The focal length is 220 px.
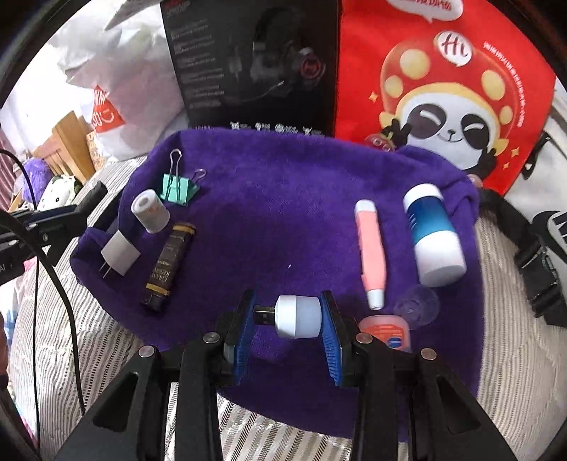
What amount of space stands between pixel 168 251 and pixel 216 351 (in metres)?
0.115

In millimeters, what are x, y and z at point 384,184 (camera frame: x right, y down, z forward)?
(88, -51, 180)

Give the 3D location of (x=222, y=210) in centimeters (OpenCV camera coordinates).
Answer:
(-5.9, -2.8, 18.8)

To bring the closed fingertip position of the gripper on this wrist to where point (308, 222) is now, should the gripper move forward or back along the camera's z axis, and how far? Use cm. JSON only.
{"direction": "forward", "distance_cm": 4.5}

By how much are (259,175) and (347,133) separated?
10.1 cm

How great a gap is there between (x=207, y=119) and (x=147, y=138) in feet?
0.335

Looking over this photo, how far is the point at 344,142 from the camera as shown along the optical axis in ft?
0.594

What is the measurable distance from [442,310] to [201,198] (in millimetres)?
230

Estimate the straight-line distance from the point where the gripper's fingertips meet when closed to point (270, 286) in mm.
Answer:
23

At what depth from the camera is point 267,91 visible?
0.202m

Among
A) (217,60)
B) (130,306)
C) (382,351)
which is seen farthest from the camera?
(217,60)

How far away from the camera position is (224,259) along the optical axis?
161mm

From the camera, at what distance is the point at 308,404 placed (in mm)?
95

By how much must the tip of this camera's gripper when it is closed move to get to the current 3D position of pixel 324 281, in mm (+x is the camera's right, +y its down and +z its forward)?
(24, -9, 16)

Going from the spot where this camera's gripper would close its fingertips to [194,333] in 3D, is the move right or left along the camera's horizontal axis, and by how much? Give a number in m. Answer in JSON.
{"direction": "left", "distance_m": 0.065}

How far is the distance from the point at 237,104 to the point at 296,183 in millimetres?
136

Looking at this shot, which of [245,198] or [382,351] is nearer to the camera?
[382,351]

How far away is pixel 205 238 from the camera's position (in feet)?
0.565

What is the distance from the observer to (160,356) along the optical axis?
6.4 cm

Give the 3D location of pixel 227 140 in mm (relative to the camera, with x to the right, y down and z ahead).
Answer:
(-67, -110, 214)

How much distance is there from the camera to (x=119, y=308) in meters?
0.109

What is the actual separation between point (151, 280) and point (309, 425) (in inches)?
5.72

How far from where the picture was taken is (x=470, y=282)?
10.8 centimetres

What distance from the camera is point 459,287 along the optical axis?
116 mm

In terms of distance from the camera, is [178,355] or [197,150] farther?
[197,150]

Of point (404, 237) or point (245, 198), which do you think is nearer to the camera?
point (404, 237)

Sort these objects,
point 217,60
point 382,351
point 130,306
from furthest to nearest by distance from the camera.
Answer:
1. point 217,60
2. point 130,306
3. point 382,351
